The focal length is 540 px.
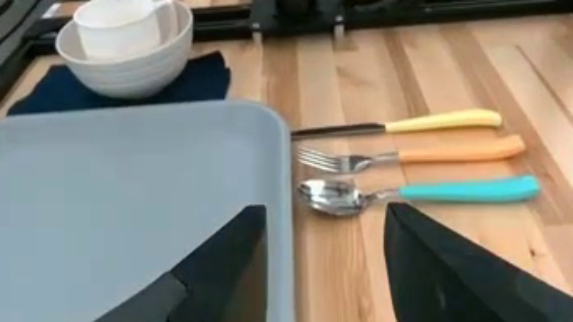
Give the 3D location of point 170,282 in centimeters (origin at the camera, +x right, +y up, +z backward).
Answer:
(-1.5, -1.6, -7.3)

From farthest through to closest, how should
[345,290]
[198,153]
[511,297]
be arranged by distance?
[198,153]
[345,290]
[511,297]

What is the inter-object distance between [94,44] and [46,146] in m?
0.128

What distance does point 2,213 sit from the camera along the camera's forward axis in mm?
480

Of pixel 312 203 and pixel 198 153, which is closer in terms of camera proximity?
pixel 312 203

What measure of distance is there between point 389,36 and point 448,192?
0.308m

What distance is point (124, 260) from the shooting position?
0.426 meters

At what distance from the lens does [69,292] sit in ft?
1.328

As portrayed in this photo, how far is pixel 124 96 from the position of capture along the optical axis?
58.1 centimetres

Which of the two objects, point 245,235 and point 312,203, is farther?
point 312,203

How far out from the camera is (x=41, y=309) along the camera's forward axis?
39.4cm

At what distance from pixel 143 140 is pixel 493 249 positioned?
342 millimetres

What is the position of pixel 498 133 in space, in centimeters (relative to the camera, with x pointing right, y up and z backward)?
(20.1, 2.7, -51.5)

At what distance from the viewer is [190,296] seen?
0.225 feet

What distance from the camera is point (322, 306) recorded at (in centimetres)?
38.0

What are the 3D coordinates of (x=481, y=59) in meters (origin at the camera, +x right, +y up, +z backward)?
(0.226, 0.118, -0.624)

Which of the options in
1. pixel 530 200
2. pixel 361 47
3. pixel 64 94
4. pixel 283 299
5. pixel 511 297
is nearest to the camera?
pixel 511 297

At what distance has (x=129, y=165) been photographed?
1.703ft

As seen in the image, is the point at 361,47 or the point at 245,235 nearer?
the point at 245,235

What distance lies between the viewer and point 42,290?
408 mm

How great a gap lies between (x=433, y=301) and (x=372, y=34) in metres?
0.649

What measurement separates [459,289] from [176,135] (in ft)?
1.632

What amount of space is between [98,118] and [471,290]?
0.538 m
